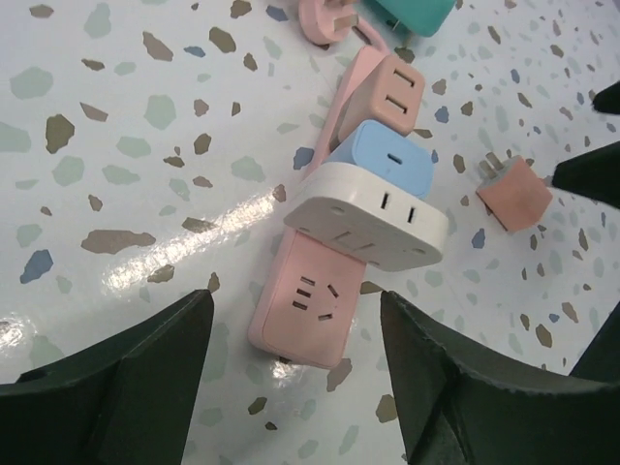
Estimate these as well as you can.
Would nudging the camera rightward bring the plug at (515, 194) closer to the middle of the view?

Yes.

If a depth map placed the pink power strip at the distance where the plug really is, would the mapped distance for the pink power strip be too low or too high?

Too high.

From the camera's view, does putting your hand on the right side of the pink power strip and pushing move the pink power strip toward the plug?

No.

Reading the picture as a north-up map, is the pink power strip further south than the plug?

Yes.

Discarding the one that sits lower in the picture, which of the plug or the pink power strip is kept?

The plug.

